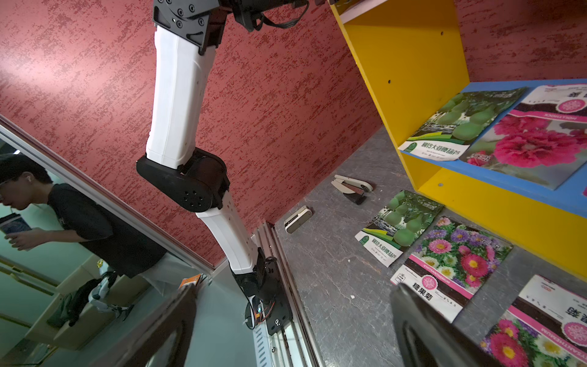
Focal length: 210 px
Checking: how far is pixel <437, 92> from my camera right now?

About 16.8in.

Please identify which of pixel <331, 232> and pixel <320, 53> is nearest the camera.

Pixel <331, 232> is closer.

How far is pixel <427, 339> from me, looking through this camera?

2.7in from the camera.

Camera-to-pixel <144, 207> range?

I'd say 28.0in.

